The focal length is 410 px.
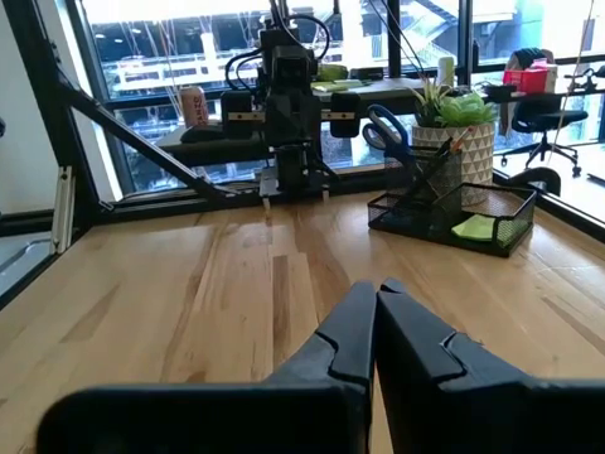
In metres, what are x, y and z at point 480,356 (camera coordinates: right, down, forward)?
(0.029, 0.021, 0.064)

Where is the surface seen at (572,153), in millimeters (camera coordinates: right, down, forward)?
(2407, -658, 3442)

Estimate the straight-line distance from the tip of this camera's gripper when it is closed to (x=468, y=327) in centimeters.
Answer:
29.9

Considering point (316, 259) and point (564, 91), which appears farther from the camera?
point (564, 91)

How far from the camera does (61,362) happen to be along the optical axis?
15.56 inches

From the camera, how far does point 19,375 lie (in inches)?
15.18

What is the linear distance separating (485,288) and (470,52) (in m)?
3.553

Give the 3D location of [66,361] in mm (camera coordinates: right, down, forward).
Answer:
(-217, 124, 396)

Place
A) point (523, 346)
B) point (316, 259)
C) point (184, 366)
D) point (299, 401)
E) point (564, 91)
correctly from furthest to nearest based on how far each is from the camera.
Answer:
point (564, 91) > point (316, 259) > point (184, 366) > point (523, 346) > point (299, 401)

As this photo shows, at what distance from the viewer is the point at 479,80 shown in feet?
11.573

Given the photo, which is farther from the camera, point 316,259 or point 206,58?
point 206,58

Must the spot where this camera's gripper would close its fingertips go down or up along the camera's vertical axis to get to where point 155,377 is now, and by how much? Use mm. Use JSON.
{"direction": "down", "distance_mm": 109}

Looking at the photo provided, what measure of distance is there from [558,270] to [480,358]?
452 millimetres

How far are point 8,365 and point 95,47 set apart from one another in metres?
3.666

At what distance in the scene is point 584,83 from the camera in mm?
2271

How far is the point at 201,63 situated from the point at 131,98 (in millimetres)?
676

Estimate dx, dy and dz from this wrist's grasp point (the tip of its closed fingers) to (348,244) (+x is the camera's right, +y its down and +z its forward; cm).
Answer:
(4.3, 0.4, 45.1)

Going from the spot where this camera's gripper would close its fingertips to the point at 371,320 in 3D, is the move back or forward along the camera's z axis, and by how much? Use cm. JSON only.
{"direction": "back", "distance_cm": 2.8}

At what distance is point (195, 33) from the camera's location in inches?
129.59

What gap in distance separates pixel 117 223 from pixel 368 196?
0.443 metres

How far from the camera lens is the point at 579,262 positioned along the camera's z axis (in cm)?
44.2

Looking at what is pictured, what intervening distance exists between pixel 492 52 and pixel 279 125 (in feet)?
11.932

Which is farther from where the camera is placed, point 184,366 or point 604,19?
point 604,19

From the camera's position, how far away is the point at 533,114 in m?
2.952

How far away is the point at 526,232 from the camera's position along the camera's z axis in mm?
526

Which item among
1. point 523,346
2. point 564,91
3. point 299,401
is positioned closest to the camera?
point 299,401

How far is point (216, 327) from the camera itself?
417mm
